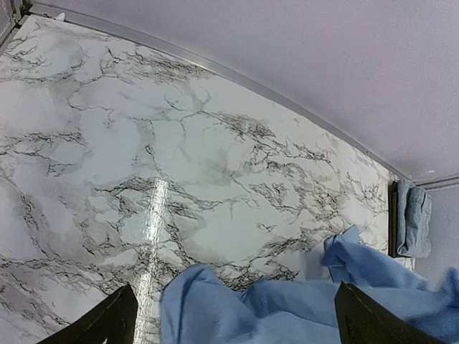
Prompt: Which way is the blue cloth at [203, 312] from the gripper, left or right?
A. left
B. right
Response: A.

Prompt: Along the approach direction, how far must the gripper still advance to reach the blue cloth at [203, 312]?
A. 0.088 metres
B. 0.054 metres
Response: A.

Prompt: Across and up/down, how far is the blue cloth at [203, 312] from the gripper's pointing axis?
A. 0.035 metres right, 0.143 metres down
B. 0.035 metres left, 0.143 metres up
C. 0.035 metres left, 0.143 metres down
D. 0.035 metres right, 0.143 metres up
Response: C.

